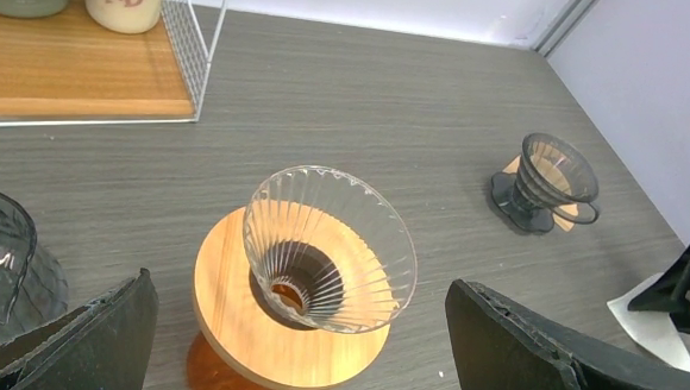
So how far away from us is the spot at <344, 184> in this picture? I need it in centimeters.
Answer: 29.1 cm
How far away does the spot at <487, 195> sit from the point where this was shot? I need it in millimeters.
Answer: 658 mm
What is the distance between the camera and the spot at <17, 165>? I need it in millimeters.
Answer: 421 mm
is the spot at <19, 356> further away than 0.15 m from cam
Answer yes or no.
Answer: no
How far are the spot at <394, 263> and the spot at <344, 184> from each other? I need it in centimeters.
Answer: 5.2 cm
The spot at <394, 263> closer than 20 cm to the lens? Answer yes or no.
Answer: no
